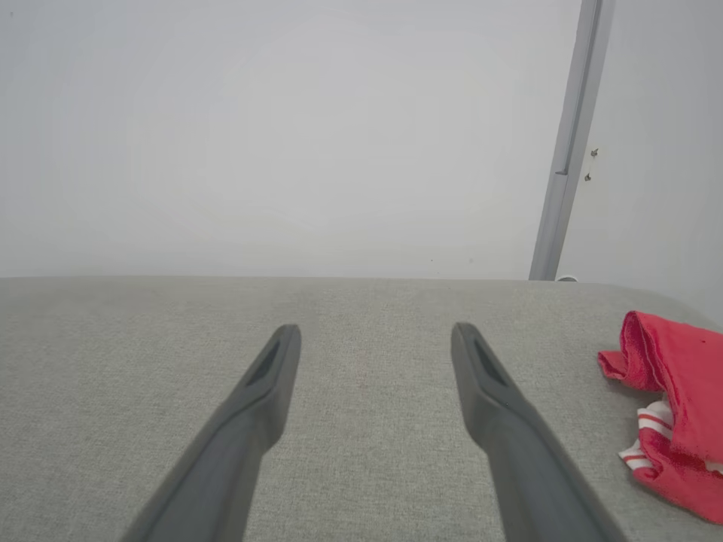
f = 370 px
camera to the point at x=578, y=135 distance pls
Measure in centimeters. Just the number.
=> 58.8
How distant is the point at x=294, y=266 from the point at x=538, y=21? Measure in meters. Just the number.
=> 0.513
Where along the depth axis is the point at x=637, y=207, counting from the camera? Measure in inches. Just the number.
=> 25.1
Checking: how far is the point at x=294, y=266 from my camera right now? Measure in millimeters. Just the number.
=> 671
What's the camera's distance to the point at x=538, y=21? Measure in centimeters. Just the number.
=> 48.6
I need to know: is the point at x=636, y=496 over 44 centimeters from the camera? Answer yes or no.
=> No.
